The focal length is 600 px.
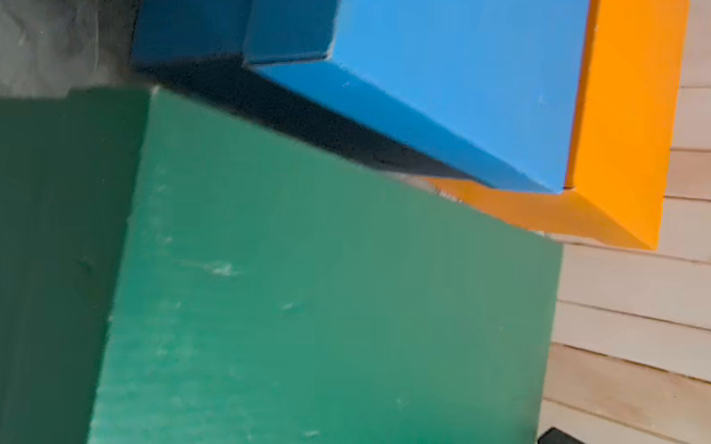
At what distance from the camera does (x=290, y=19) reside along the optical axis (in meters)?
0.214

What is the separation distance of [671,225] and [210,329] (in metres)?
0.777

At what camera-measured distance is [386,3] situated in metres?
0.227

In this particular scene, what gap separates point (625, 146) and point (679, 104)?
0.405m

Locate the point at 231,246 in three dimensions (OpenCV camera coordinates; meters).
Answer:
(-0.036, 0.007, 0.174)

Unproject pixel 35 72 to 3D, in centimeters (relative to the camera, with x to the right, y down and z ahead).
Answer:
(-13.5, -5.9, 22.6)

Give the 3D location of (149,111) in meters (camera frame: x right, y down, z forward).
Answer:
(-0.051, -0.026, 0.143)

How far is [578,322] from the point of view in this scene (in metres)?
0.875

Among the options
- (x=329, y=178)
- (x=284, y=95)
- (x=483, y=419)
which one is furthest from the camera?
(x=483, y=419)

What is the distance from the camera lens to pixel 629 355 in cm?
85.0

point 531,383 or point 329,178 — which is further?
point 531,383

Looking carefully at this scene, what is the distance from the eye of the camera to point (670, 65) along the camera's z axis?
1.965 ft

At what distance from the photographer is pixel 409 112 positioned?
263 millimetres

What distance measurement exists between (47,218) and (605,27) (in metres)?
0.394

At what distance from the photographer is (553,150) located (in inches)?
15.31

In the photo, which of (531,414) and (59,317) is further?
(531,414)

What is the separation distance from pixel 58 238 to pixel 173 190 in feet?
0.124

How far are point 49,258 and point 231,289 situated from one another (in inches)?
2.11

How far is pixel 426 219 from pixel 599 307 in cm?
65.0

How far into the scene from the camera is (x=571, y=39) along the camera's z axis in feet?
1.282

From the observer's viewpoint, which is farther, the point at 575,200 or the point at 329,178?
the point at 575,200

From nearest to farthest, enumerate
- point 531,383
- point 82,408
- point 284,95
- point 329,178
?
point 82,408, point 329,178, point 284,95, point 531,383

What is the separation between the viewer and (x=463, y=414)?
31.9 cm
